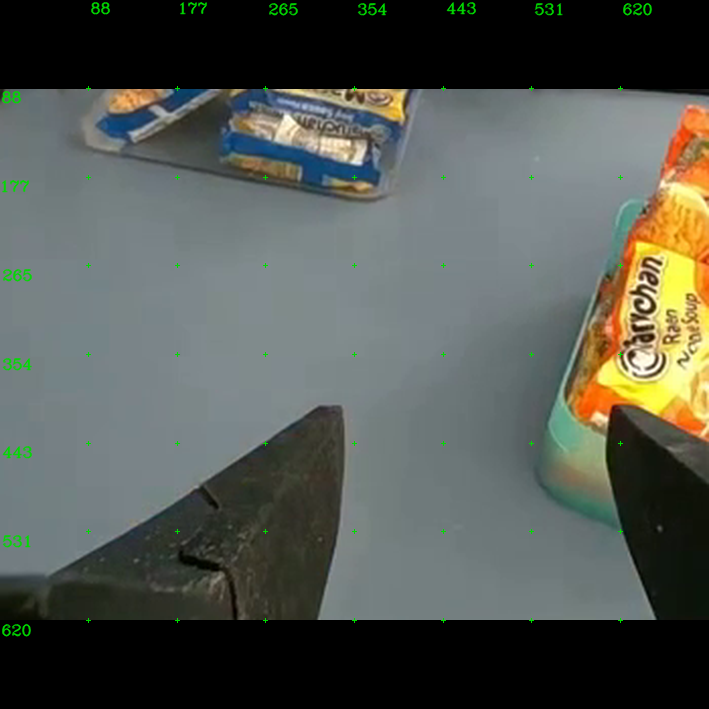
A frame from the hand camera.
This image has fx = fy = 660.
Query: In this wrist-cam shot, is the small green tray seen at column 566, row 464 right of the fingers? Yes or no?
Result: Yes
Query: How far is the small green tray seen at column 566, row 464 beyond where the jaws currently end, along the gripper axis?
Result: 168 millimetres
